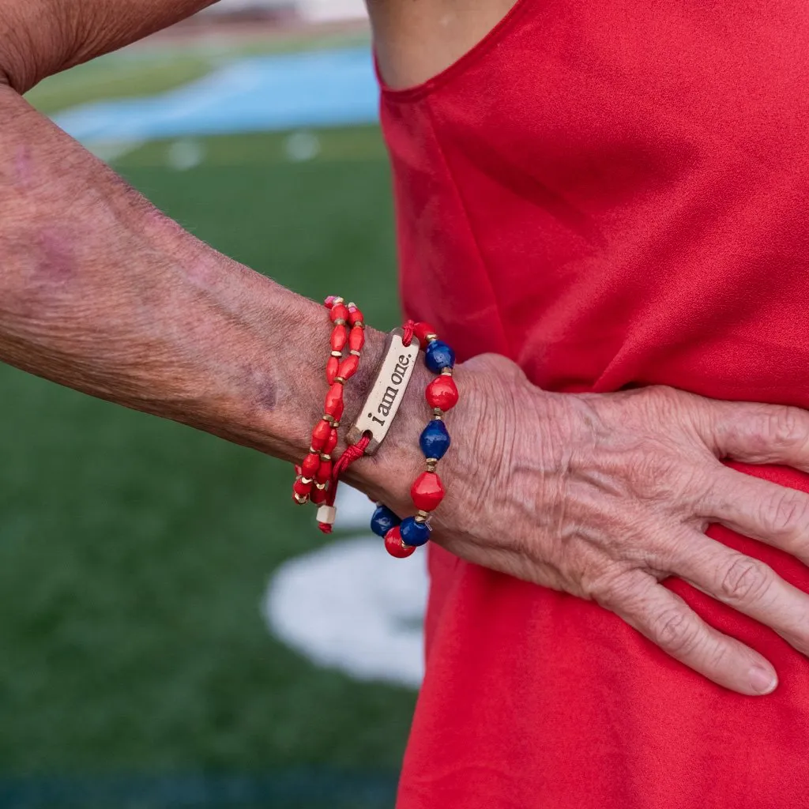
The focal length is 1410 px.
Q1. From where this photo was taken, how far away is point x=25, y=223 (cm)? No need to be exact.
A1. Roughly 45 cm from the viewpoint.

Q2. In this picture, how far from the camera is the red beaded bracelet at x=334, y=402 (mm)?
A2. It's about 480 mm away.

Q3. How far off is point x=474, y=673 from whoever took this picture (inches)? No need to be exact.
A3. 21 in, roughly.

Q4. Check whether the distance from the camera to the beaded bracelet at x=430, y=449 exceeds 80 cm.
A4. no

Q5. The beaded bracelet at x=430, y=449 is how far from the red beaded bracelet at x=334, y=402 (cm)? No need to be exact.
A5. ~4 cm

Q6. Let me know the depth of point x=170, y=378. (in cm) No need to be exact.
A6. The camera is 48 cm from point x=170, y=378.

